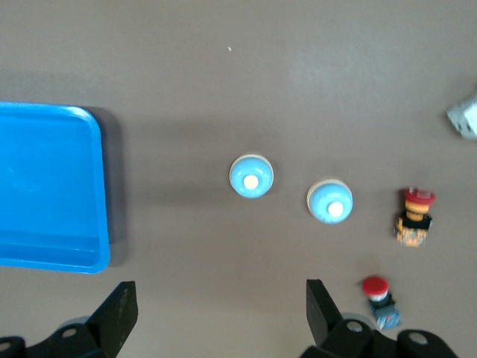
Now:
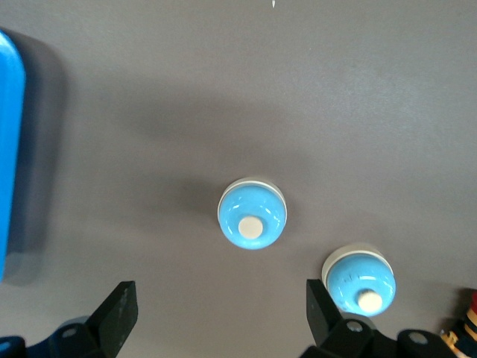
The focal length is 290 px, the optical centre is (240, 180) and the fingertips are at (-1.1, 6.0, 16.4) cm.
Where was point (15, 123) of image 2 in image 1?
[100, 158]
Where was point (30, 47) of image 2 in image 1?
[95, 112]
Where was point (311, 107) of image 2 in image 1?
[269, 101]
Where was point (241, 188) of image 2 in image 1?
[240, 161]
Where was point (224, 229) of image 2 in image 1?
[236, 189]
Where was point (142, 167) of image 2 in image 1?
[178, 166]
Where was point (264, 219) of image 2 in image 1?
[258, 175]
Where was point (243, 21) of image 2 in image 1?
[215, 63]
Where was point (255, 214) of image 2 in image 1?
[252, 174]
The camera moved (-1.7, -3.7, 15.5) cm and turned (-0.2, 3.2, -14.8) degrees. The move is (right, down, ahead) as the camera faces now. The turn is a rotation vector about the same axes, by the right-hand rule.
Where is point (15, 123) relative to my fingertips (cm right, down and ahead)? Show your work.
Same point in image 1: (100, 158)
Lens distortion: small
Corrected for the turn = (100, 158) rotated by (0.2, -3.2, 14.8) degrees = (90, 118)
Shift in x = 90 − 15 = 75 px
Pixels from centre = 90 − 240 = -150 px
Depth = (focal length × move right − pixels from centre × move ahead) / shift = (290 × (-1.7) − (-150) × 15.5) / 75 = (-493 − (-2325)) / 75 = 1832 / 75 = 24.4 cm
Right of the camera ≈ -19.2 cm
Down from the camera ≈ -4.8 cm
Offset = (right, down, depth) − fingertips = (-19.2, -4.8, 24.4) − (-1.1, 6.0, 16.4) = (-18.1, -10.8, 8.0) cm
Would the fingertips close on that exact spot? no
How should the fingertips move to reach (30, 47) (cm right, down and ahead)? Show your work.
Same point in image 1: (95, 112)
Lens distortion: small
Corrected for the turn = (95, 112) rotated by (0.2, -3.2, 14.8) degrees = (97, 71)
Shift in x = 97 − 30 = 67 px
Pixels from centre = 97 − 240 = -143 px
Depth = (focal length × move right − pixels from centre × move ahead) / shift = (290 × (-1.7) − (-143) × 15.5) / 67 = (-493 − (-2216.5)) / 67 = 1723.5 / 67 = 25.7 cm
Right of the camera ≈ -18.8 cm
Down from the camera ≈ -12.0 cm
Offset = (right, down, depth) − fingertips = (-18.8, -12.0, 25.7) − (-1.1, 6.0, 16.4) = (-17.7, -18.0, 9.3) cm
Would the fingertips close on that exact spot? no
